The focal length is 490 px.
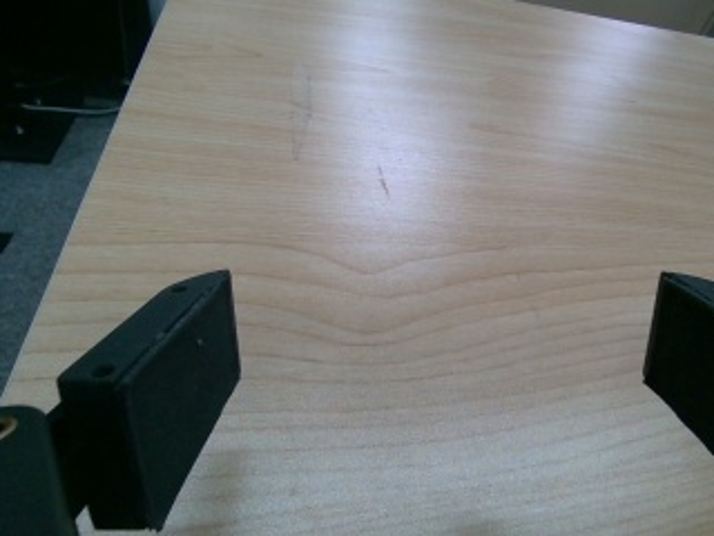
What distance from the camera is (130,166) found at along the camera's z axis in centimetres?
18.5

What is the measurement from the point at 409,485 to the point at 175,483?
0.209ft

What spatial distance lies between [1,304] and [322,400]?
3.098ft

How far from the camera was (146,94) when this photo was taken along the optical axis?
0.220 metres

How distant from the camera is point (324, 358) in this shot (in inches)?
5.49

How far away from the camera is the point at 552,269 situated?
0.592ft

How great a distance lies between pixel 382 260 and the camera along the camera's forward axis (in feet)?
0.559

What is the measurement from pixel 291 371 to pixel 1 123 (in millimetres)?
1354

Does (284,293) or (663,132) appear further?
(663,132)

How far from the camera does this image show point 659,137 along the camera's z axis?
28.1 centimetres

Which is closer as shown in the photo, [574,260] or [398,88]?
[574,260]

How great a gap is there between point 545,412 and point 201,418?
9.9 centimetres

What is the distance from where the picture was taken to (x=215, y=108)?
22.2 cm

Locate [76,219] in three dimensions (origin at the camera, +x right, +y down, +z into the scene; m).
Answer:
(-0.089, -0.015, 0.163)

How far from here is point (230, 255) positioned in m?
0.162

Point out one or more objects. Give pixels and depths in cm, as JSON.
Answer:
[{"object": "grained tabletop", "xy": [429, 224], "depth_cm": 18.8}]

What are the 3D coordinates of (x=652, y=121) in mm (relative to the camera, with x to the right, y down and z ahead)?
(191, -95, 296)
